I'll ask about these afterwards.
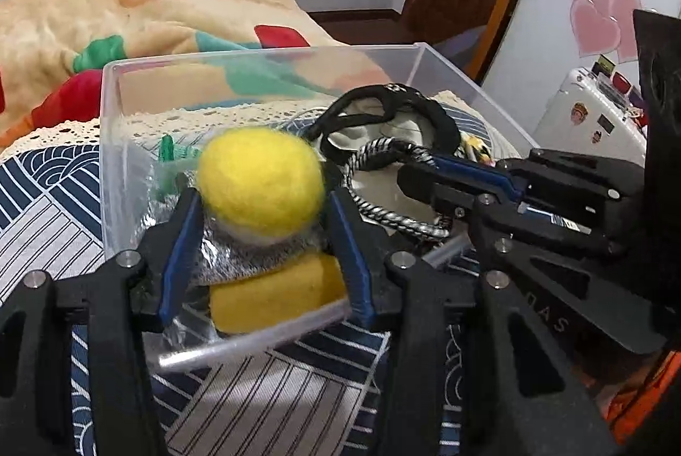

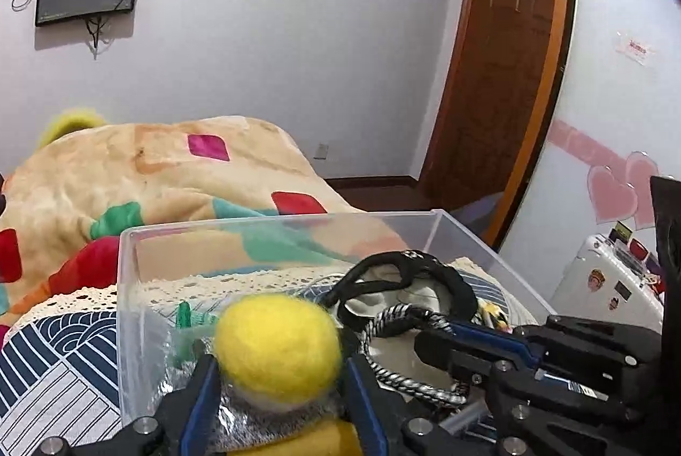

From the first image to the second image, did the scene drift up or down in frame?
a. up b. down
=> b
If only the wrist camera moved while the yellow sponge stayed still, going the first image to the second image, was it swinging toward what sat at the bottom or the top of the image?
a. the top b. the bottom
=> a
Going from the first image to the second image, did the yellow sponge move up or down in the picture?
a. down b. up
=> a
